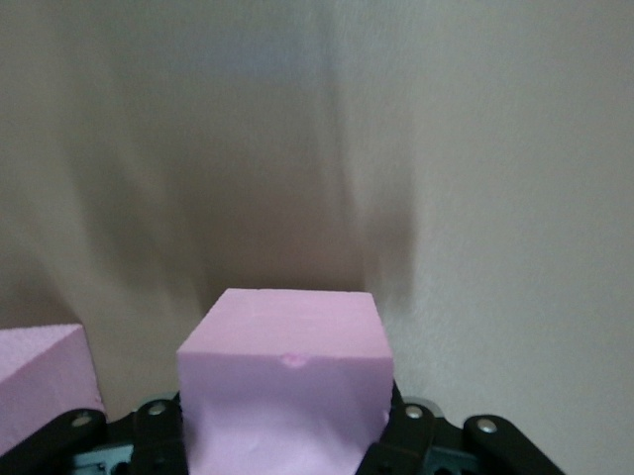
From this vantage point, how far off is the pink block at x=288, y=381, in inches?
about 4.3 in

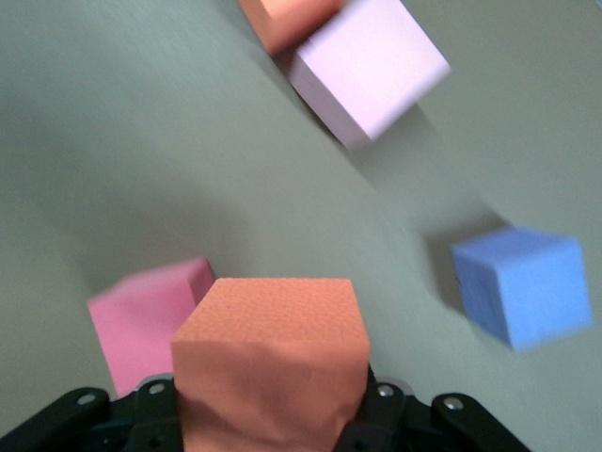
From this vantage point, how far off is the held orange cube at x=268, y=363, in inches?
about 4.3 in

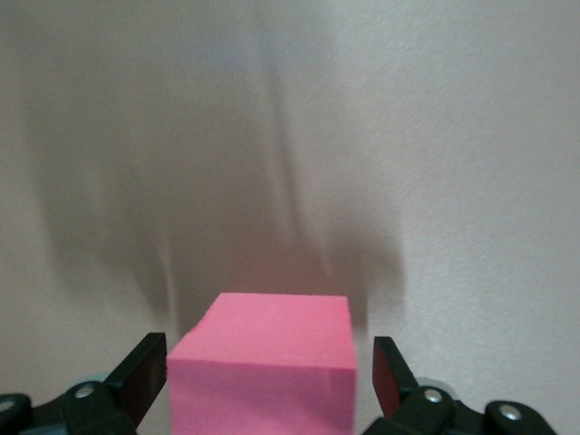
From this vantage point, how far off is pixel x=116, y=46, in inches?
about 6.0 in

